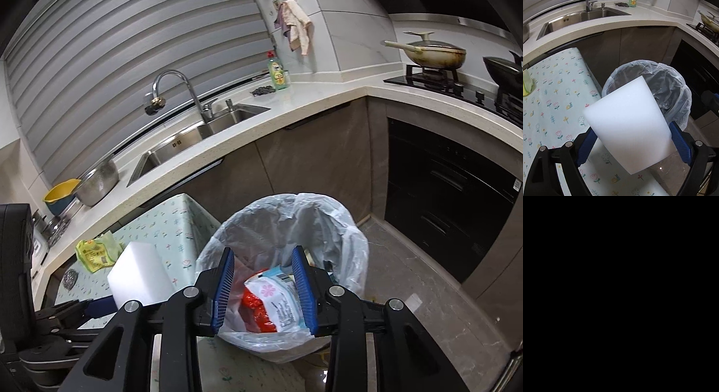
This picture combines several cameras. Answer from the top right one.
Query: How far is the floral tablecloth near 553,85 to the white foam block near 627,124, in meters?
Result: 0.281
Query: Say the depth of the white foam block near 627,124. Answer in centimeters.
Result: 9.9
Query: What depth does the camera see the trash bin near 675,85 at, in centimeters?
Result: 30.5
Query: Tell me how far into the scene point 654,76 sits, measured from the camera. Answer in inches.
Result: 13.4
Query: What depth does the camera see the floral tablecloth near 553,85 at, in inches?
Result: 10.6
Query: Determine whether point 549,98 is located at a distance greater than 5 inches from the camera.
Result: Yep
